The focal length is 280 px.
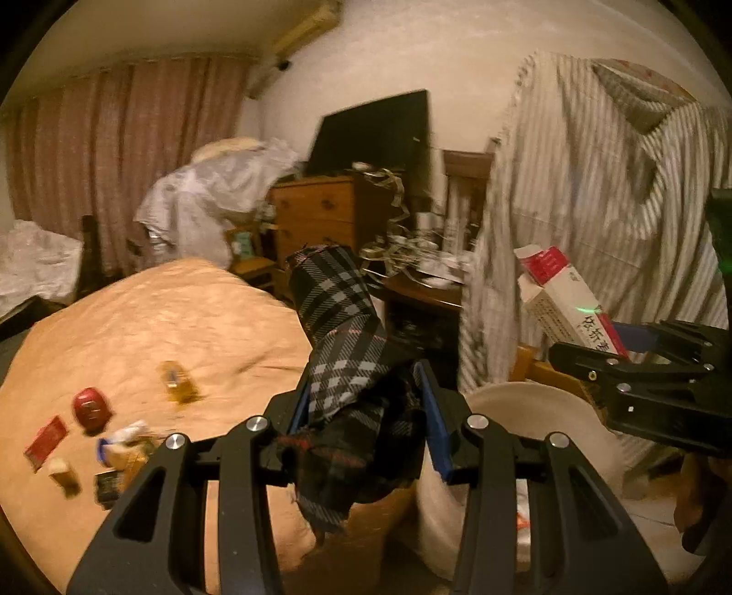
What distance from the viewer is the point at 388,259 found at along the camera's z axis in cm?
113.3

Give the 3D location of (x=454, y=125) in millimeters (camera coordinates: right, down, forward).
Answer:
(412, -852, 1111)

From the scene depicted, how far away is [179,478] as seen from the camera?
48 millimetres

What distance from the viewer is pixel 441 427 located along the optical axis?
7.6 cm

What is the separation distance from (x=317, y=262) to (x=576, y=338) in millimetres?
165

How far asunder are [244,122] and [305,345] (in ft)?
9.005

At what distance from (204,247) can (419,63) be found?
177.7cm

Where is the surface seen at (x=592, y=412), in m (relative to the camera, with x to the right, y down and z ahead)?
(0.304, 0.151, 0.269)

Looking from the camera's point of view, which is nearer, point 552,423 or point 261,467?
point 261,467

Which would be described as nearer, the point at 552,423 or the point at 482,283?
the point at 552,423

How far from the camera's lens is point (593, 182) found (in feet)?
1.645

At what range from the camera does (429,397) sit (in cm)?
9.1

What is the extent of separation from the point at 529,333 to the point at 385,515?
0.601 metres

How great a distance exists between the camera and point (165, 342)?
1.695 feet

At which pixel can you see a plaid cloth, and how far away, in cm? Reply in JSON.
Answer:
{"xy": [341, 329], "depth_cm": 10.6}

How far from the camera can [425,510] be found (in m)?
0.230

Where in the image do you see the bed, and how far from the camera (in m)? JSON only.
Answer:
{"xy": [160, 320], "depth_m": 0.610}

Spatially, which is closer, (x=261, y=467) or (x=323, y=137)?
(x=261, y=467)

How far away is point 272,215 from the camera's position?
1784mm
